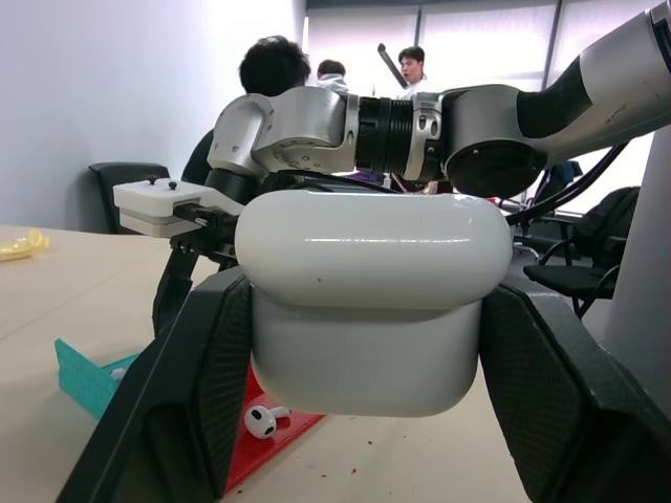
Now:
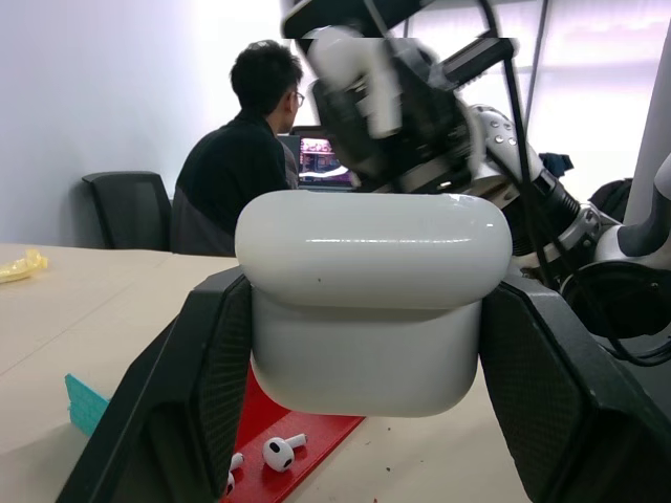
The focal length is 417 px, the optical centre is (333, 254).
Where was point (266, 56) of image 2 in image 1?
[276, 51]
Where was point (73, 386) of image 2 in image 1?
[63, 350]
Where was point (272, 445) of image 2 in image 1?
[254, 413]
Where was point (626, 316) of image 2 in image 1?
moved
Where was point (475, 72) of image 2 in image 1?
moved
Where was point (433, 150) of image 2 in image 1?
moved
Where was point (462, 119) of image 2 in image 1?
moved
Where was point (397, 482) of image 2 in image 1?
[379, 455]
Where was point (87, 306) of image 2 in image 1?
[85, 284]
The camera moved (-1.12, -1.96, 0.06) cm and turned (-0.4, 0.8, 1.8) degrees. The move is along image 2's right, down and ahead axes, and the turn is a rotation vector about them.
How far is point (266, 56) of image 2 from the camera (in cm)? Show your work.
Match in image 1: (276, 51)
Lens distortion: small
With the camera's turn undone = (276, 51) rotated by (0.4, -0.8, -1.8) degrees = (263, 49)
Shift in y = 49 - 56 = -7 px, too small to triangulate
Depth: about 113.7 cm
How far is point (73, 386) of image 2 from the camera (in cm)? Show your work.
Match in image 1: (63, 350)
Lens distortion: small
With the camera's turn undone = (63, 350) rotated by (0.4, -0.8, -1.8) degrees = (58, 356)
Shift in y = 356 - 386 = -30 px
Pixels from centre = 356 - 254 = 102 px
Depth = (focal length * move down - pixels from centre * move ahead) / shift = (417 * (-1.96) - 102 * 0.06) / (-30) = (-817.32 - 6.12) / (-30) = -823.44 / (-30) = 27.4 cm
